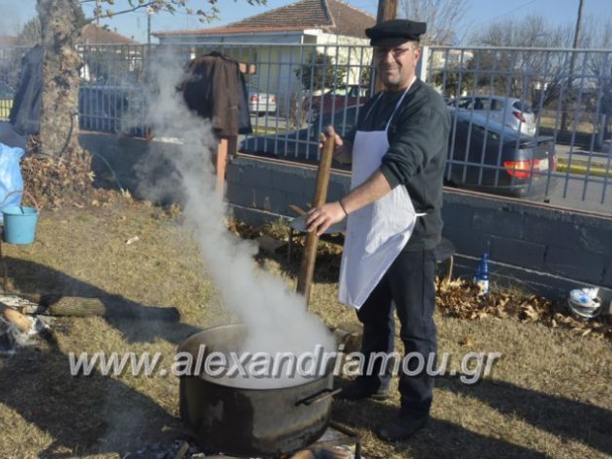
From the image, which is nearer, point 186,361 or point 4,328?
point 186,361

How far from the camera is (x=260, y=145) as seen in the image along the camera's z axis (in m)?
7.90

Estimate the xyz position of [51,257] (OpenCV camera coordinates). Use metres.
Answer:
(-2.67, 0.29, 6.06)

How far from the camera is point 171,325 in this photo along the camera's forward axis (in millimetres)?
4666

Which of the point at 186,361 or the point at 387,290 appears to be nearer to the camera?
the point at 186,361

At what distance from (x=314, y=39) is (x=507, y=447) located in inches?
963

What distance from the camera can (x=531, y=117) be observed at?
5.80 m

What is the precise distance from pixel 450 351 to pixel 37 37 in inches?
395

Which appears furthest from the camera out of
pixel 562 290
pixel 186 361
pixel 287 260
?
pixel 287 260

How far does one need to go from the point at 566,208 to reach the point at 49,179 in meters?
6.39

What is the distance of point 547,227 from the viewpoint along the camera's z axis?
212 inches

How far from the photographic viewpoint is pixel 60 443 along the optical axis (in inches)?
125

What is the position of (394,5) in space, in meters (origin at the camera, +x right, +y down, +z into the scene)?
(0.99, -2.50, 6.52)

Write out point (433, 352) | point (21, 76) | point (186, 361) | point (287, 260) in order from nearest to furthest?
point (186, 361), point (433, 352), point (287, 260), point (21, 76)

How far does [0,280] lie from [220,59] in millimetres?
3806

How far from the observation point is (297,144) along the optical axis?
7.40 metres

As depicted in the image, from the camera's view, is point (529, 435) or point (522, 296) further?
point (522, 296)

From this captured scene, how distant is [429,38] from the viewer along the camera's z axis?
20741mm

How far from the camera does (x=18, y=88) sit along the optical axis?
30.8ft

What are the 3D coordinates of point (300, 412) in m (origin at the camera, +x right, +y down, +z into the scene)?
(-0.02, 0.79, 2.54)

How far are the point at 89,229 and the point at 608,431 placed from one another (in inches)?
229

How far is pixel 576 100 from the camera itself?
5.49 metres

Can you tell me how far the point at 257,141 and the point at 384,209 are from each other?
5060 millimetres
